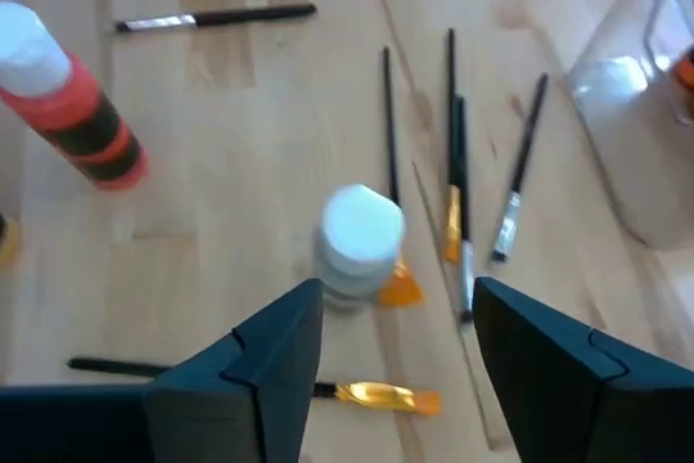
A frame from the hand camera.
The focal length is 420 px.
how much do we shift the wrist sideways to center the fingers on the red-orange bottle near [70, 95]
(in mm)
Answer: left by 132 mm
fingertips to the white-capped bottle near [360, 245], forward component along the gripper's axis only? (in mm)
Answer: around 30 mm
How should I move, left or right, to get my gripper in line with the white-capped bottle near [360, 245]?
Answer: left
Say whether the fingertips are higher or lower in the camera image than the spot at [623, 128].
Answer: lower
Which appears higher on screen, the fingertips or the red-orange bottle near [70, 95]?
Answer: the red-orange bottle near [70, 95]
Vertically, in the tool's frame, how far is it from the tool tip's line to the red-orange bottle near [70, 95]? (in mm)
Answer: up by 47 mm
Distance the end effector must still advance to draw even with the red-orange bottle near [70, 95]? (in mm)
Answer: around 81 mm
